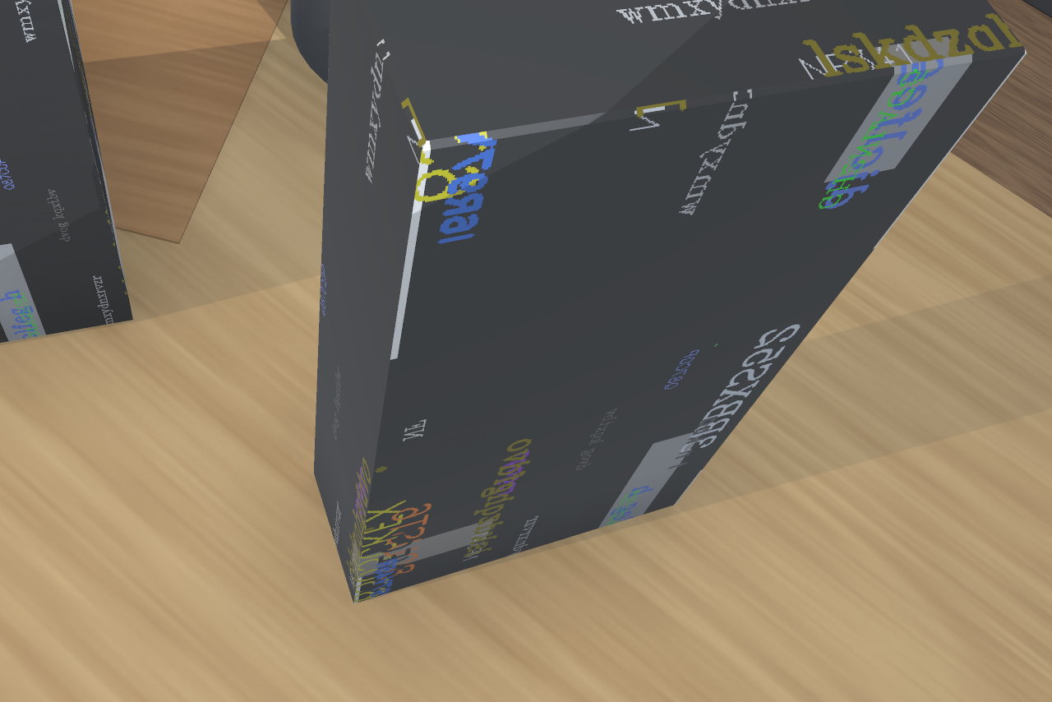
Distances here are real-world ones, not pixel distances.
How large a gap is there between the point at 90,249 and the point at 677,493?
0.550 ft

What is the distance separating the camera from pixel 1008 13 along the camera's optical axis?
63.79 inches

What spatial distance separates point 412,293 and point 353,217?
0.077ft

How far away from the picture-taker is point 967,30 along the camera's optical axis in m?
0.154

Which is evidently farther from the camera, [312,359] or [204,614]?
[312,359]

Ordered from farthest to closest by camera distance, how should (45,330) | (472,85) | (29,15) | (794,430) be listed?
(794,430) → (45,330) → (29,15) → (472,85)

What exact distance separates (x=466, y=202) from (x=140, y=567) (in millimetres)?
172

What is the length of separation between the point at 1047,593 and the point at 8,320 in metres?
0.303

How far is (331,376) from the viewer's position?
0.724 feet

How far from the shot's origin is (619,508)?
282 mm

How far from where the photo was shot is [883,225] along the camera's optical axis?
18.9 centimetres

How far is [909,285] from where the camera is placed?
36.1cm

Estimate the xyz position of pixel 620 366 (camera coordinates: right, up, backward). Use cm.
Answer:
(1.8, -0.3, -20.0)

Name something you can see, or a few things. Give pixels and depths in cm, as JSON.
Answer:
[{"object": "box", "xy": [596, 243], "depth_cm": 15.7}]

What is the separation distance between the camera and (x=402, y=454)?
0.198 metres

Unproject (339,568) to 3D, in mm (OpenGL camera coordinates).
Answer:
(-49, -57, -273)

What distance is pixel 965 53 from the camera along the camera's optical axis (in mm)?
151

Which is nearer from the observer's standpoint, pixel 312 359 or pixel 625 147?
pixel 625 147
